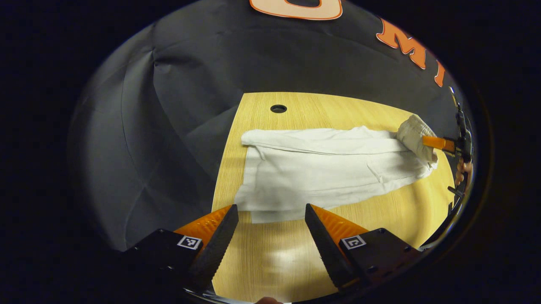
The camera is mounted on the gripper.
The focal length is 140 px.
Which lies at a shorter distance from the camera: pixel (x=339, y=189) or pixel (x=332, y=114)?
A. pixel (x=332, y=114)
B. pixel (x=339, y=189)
B

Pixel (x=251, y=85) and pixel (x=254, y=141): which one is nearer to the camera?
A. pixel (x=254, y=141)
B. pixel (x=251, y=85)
A

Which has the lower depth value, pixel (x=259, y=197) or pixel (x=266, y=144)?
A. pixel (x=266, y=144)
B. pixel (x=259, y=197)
B

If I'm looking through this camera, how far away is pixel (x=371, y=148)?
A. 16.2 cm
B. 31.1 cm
B

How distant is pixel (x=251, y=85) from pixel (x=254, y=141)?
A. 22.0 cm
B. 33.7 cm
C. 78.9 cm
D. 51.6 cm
B

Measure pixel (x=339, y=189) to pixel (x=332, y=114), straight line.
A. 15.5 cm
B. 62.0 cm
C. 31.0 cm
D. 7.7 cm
C

